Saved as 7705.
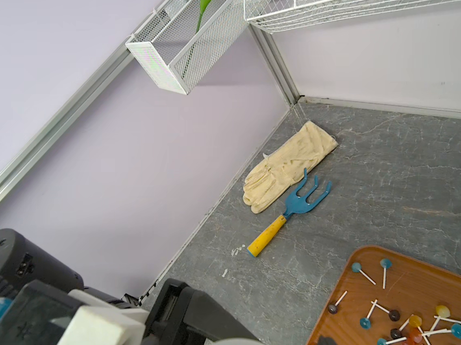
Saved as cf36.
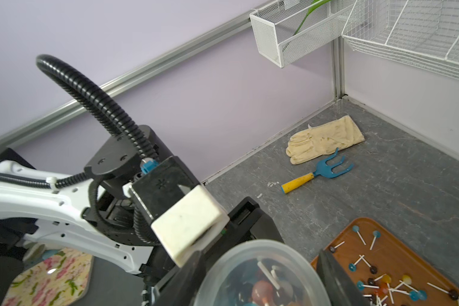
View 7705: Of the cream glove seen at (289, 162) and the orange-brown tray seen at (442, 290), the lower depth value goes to the orange-brown tray.
